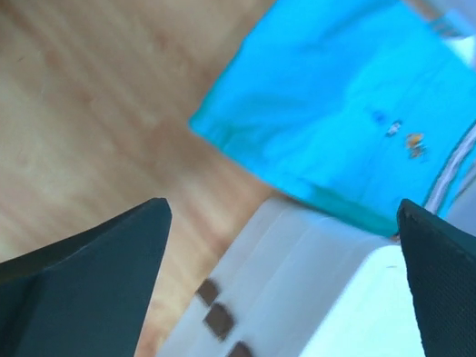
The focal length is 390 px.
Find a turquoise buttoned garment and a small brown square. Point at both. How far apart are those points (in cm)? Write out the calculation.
Turquoise buttoned garment: pixel (348, 109), depth ≈ 41.8 cm
Small brown square: pixel (220, 322), depth ≈ 35.4 cm
Difference in the image plane ≈ 23.7 cm
Depth difference = 41.8 - 35.4 = 6.4 cm
Total distance = sqrt(difference in the image plane^2 + depth difference^2) = sqrt(23.7^2 + 6.4^2) = 24.5 cm
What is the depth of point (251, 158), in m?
0.380
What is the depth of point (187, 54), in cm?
45.4
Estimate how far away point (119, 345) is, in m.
0.110
